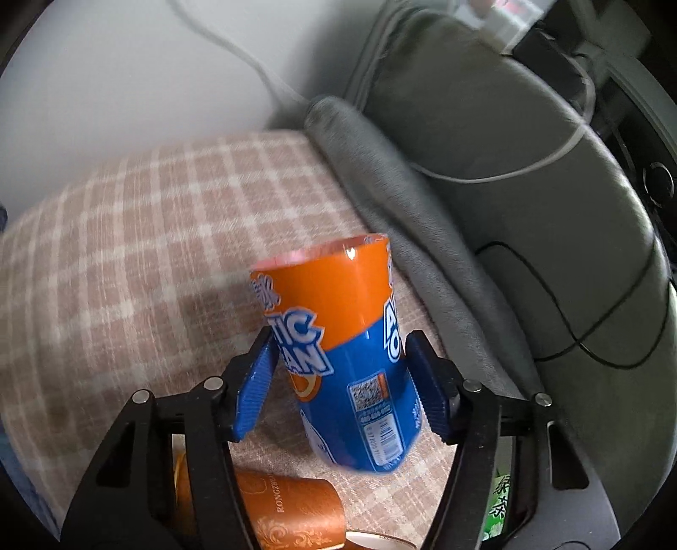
Relative to the camera, the orange-and-blue cup at pixel column 339, row 360 sits at a depth of 8.6 centimeters.
The estimated depth of point column 447, row 213 from the camera is 21.8 centimeters.
Point column 379, row 204 appears at a camera distance of 22.8 centimeters.
In this image, the depth of point column 162, row 318 is roughly 14.6 centimeters.
Point column 528, row 266 appears at a camera distance of 16.9 centimeters.
Of the two, point column 543, row 228 and point column 339, row 94, the one nearest the camera is point column 543, row 228.
In camera coordinates, point column 446, row 81 has a depth of 18.0 centimeters.
